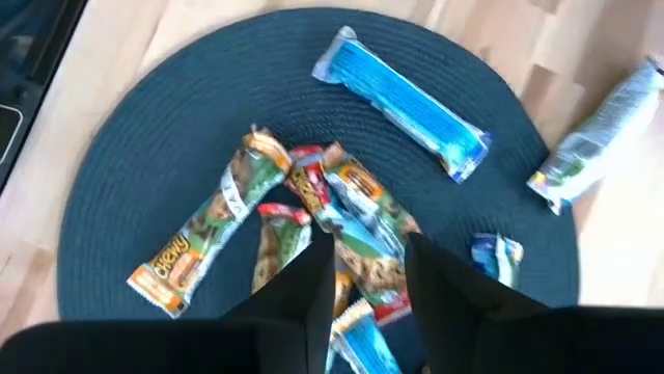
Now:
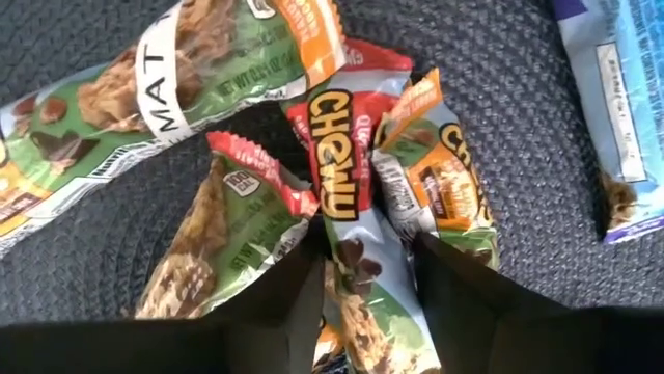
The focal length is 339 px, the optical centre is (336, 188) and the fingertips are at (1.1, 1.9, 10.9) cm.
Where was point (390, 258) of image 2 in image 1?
[347, 220]
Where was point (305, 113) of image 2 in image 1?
[291, 180]
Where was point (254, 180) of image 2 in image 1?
[280, 215]
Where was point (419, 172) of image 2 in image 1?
[345, 175]
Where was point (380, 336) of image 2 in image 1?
[356, 256]
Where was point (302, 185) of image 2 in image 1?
[300, 210]
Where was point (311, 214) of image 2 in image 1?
[309, 221]
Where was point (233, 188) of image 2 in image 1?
[275, 225]
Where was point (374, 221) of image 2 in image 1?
[332, 208]
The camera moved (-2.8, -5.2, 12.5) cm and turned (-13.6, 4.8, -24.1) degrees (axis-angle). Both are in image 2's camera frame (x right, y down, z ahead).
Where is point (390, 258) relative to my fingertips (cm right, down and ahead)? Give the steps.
Match in image 1: (347, 220)
Lens distortion: small
With the camera's turn undone = (347, 220) rotated by (13.6, -4.8, 24.1) degrees = (322, 137)
Shift in y = 137 - 258 = -121 px
Pixels from centre = 137 - 188 = -51 px
Depth = (focal length × move down - pixels from centre × move ahead) / shift = (339 × (-5.2) - (-51) × 12.5) / (-121) = (-1762.8 - (-637.5)) / (-121) = -1125.3 / (-121) = 9.3 cm
Right of the camera = (x - centre x) × depth / focal length = (390 - 336) × 9.3 / 339 = 1.5 cm
Down from the camera = (y - centre y) × depth / focal length = (258 - 188) × 9.3 / 339 = 1.9 cm
Offset = (right, down, depth) - fingertips = (1.5, 1.9, 9.3) - (1.1, 1.9, 10.9) = (0.4, 0.0, -1.6) cm
Between the fingers? yes
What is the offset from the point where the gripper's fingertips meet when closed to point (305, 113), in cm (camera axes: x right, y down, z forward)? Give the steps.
Match in image 1: (291, 180)
Lens distortion: small
With the camera's turn undone = (291, 180) rotated by (13.6, -4.8, 24.1) degrees = (285, 74)
Shift in y = 74 - 113 = -39 px
Pixels from centre = 74 - 188 = -114 px
Depth = (focal length × move down - pixels from centre × move ahead) / shift = (339 × (-5.2) - (-114) × 12.5) / (-39) = (-1762.8 - (-1425)) / (-39) = -337.8 / (-39) = 8.7 cm
Right of the camera = (x - centre x) × depth / focal length = (305 - 336) × 8.7 / 339 = -0.8 cm
Down from the camera = (y - centre y) × depth / focal length = (113 - 188) × 8.7 / 339 = -1.9 cm
Offset = (right, down, depth) - fingertips = (-0.8, -1.9, 8.7) - (1.1, 1.9, 10.9) = (-1.9, -3.8, -2.2) cm
Between the fingers? no
